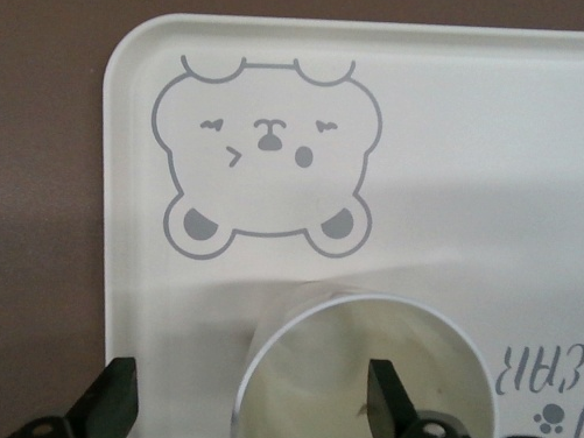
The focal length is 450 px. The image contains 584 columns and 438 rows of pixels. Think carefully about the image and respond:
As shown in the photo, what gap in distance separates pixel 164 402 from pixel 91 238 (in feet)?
0.264

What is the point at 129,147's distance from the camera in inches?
7.68

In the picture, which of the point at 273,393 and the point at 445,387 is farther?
the point at 273,393

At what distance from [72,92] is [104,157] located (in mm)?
38

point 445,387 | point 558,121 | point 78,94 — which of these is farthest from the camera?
point 558,121

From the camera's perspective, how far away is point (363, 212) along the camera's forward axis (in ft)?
0.690

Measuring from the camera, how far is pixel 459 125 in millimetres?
215

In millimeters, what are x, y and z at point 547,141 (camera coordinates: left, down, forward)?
(-124, -38, 221)

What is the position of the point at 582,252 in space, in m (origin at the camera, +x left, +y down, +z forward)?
(-0.143, 0.016, 0.225)

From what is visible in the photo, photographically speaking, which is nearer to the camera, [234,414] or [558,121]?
[234,414]

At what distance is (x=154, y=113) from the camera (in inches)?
7.75

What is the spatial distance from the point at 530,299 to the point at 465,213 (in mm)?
54

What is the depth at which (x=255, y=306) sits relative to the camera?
20.5 cm

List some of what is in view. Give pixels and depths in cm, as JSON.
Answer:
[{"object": "white cup", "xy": [312, 398], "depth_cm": 20.4}]

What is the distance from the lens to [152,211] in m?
0.198

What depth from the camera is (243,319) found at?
8.06 inches

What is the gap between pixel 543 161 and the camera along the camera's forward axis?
221mm

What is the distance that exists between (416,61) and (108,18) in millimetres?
141
